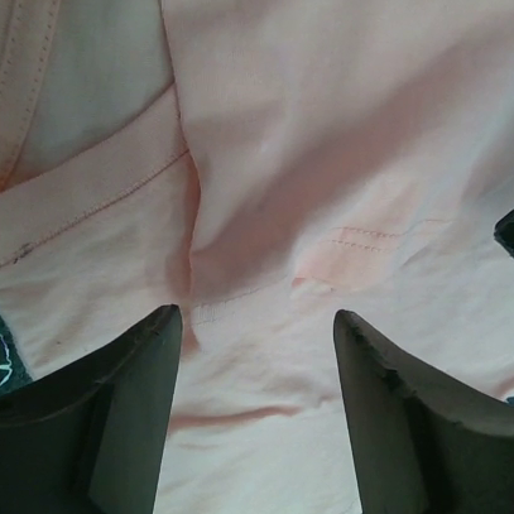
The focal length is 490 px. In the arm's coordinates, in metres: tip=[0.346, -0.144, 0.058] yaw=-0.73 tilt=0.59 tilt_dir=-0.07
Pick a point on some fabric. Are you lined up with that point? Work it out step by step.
Fabric: pixel (259, 139)
Where the gripper would land: (211, 266)
Error right in the picture: about 0.024 m
Error up in the picture: about 0.041 m
Picture right, in the arm's axes = (cos(yaw), sin(yaw)) = (cos(-0.73), sin(-0.73)) = (0.745, -0.667)
Picture up, in the arm's axes = (-sin(yaw), cos(yaw)) = (0.667, 0.745)
Move = error right * picture right + error up * picture up = 0.024 * (0.745, -0.667) + 0.041 * (0.667, 0.745) = (0.045, 0.015) m
Target = tip + move = (0.346, -0.144) + (0.045, 0.015) = (0.391, -0.129) m
Distance to move = sqrt(0.045^2 + 0.015^2) = 0.047 m
Lined up (within 0.02 m)? 0.047 >= 0.02, so no
